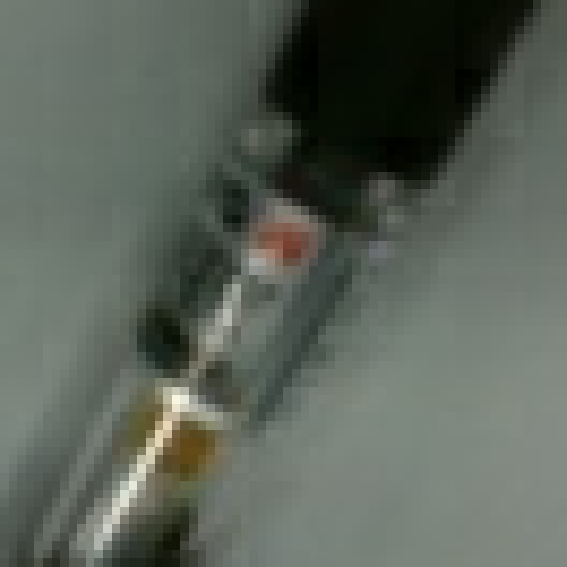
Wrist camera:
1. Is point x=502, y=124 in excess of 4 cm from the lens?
Yes
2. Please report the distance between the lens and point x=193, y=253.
8.0 cm
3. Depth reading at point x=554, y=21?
8.3 cm
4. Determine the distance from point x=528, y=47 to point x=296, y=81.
1.7 cm
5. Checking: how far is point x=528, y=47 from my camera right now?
8.3 cm
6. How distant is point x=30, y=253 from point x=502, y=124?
3.3 cm
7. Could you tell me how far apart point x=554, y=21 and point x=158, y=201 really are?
2.7 cm
